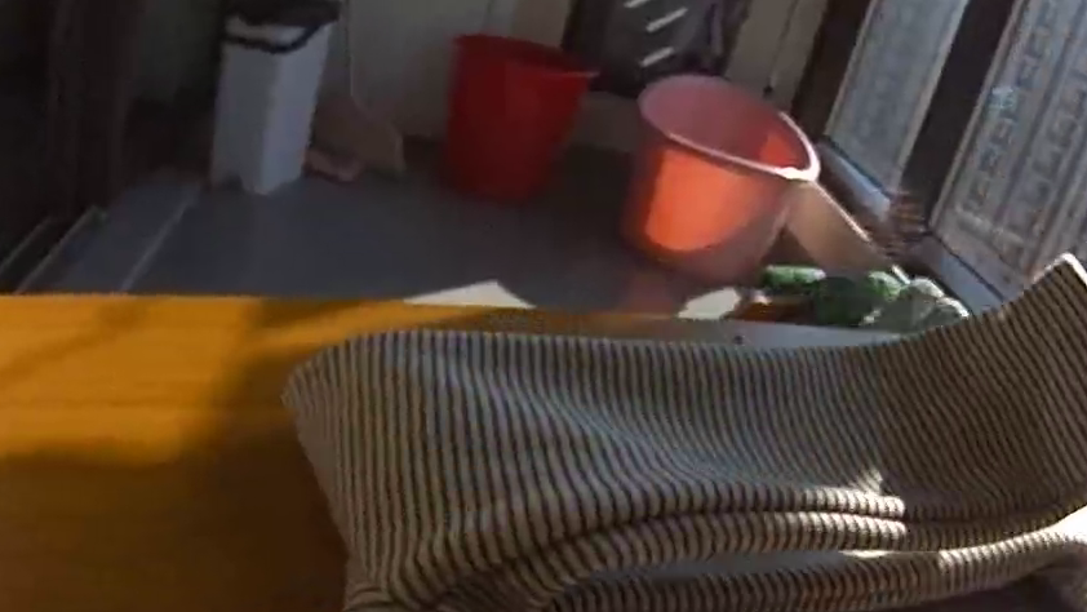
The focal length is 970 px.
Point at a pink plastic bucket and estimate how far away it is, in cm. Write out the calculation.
Pixel: (719, 159)
Opposite edges: (641, 139), (781, 224)
Apparent span = sqrt((781 - 641)^2 + (224 - 139)^2) = 164 px
Physical span: about 34.3 cm
Depth = focal length * physical span / apparent span = 970 * 34.3 / 164 = 202.9 cm
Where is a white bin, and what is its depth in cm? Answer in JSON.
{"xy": [274, 41], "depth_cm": 160.4}
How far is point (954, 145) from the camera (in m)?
1.841
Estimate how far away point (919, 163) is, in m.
1.941
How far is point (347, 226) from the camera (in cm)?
176.6
